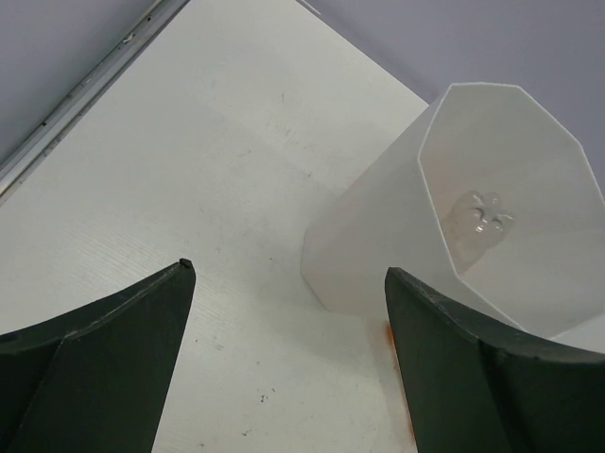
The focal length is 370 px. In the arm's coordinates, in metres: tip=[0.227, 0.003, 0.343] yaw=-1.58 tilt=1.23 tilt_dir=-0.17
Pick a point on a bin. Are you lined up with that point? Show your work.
Bin: at (377, 244)
Going straight down, the gripper lands at: (186, 322)
Gap right in the image ≈ 0.125 m
Gap up in the image ≈ 0.056 m
Image right, in the arm's axes = (cos(yaw), sin(yaw)) = (cos(-1.58), sin(-1.58)) = (-0.009, -1.000)
Image up, in the arm's axes = (-sin(yaw), cos(yaw)) = (1.000, -0.009)
Move = gap right × image right + gap up × image up = 0.125 × (-0.009, -1.000) + 0.056 × (1.000, -0.009) = (0.055, -0.126) m
Goal = tip + move = (0.227, 0.003) + (0.055, -0.126) = (0.282, -0.123) m
Length of the move = √(0.055² + (-0.126)²) = 0.137 m
Lined up (within 0.02 m)? 0.137 ≥ 0.02, so no
